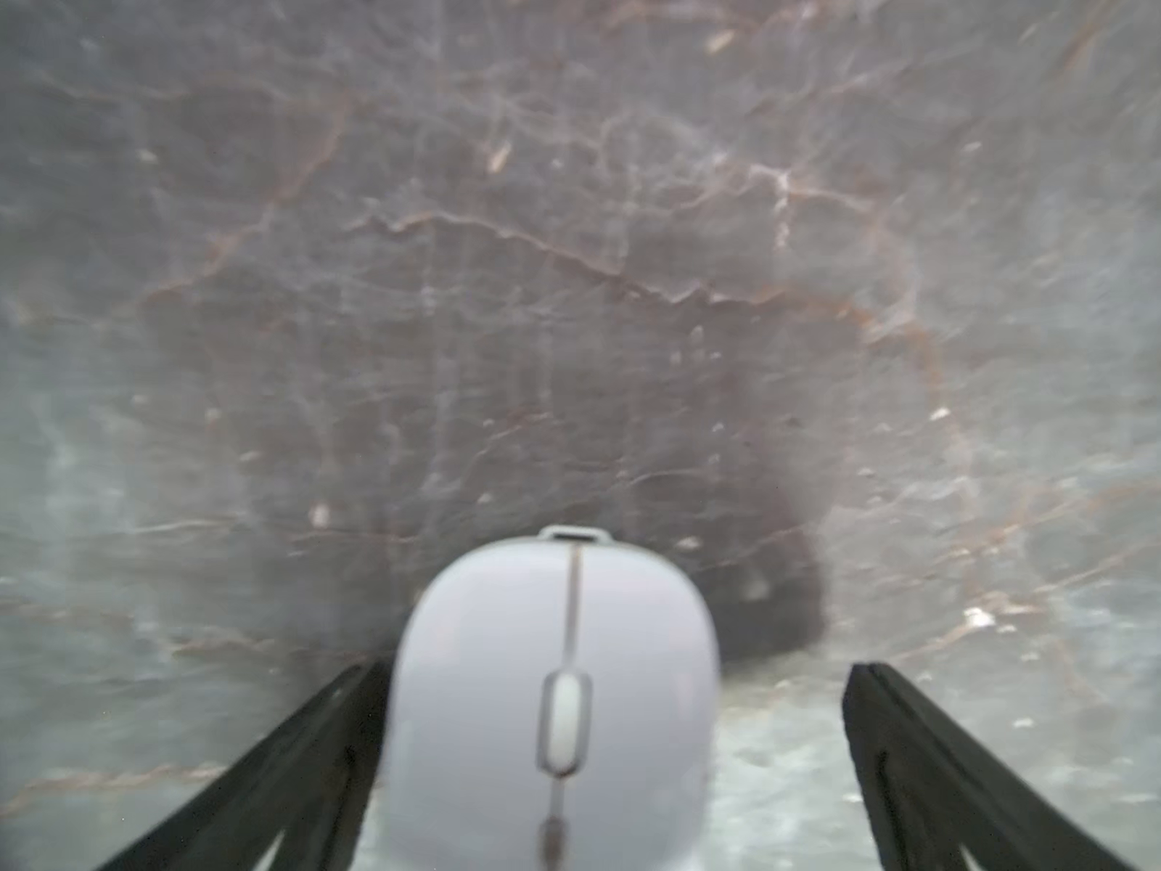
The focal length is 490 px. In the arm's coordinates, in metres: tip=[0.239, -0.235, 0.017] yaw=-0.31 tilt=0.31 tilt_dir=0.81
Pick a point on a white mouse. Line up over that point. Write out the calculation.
White mouse: at (558, 663)
Where the gripper would land: (606, 696)
Offset right in the image ≈ -0.010 m
Offset up in the image ≈ 0.015 m
Image right, in the arm's axes = (cos(yaw), sin(yaw)) = (cos(-0.31), sin(-0.31)) = (0.952, -0.305)
Image up, in the arm's axes = (-sin(yaw), cos(yaw)) = (0.305, 0.952)
Move = offset right * image right + offset up * image up = -0.010 * (0.952, -0.305) + 0.015 * (0.305, 0.952) = (-0.005, 0.017) m
Goal = tip + move = (0.239, -0.235) + (-0.005, 0.017) = (0.234, -0.218) m
Length of the move = sqrt((-0.005)^2 + 0.017^2) = 0.018 m
Lined up already (within 0.02 m)? 0.018 < 0.02, so yes
